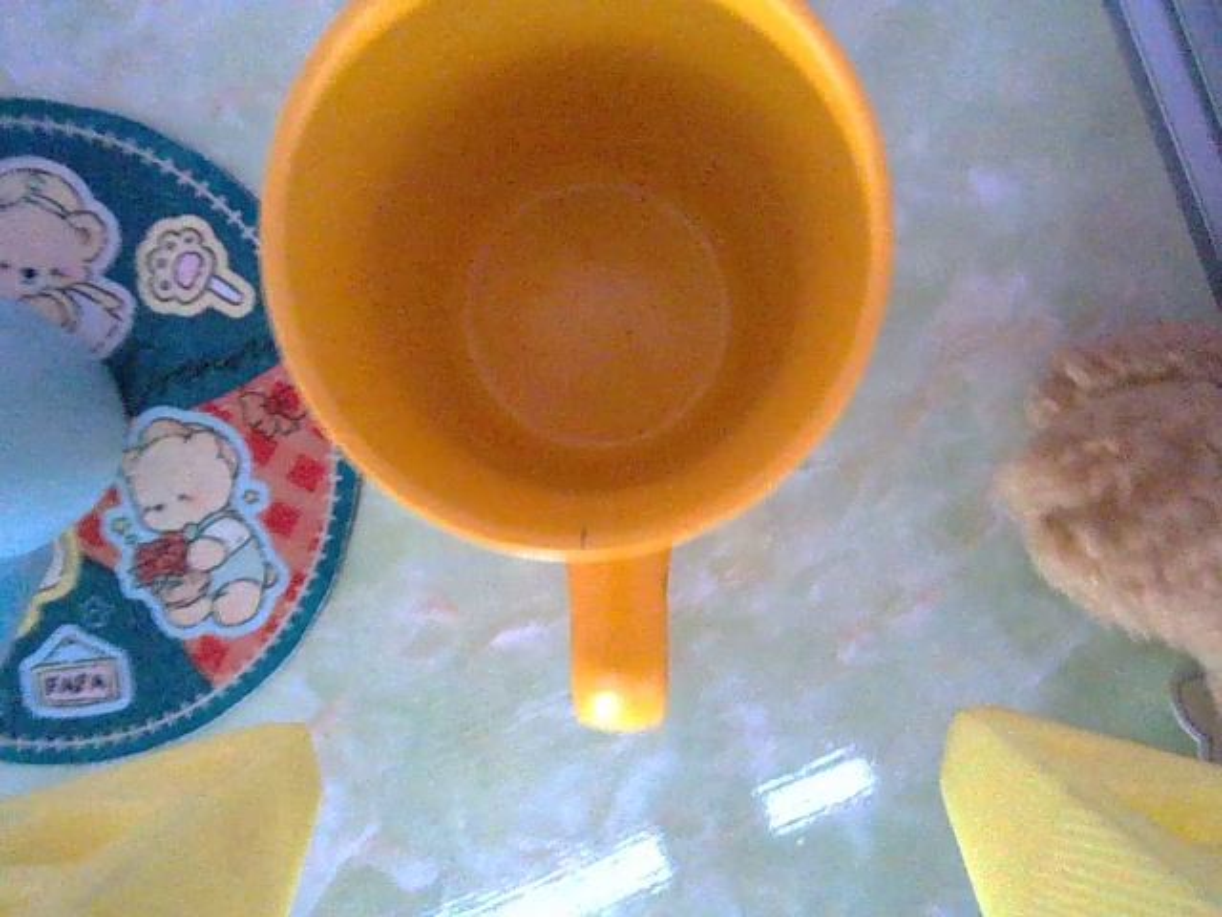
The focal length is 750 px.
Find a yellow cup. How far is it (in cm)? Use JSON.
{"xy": [579, 234], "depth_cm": 18.3}
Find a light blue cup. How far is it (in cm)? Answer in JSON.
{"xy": [62, 409], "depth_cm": 17.0}
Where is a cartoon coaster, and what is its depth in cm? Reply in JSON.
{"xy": [193, 581], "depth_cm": 20.4}
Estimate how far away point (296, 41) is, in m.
0.19
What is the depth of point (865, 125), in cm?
9.1
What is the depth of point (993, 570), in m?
0.20
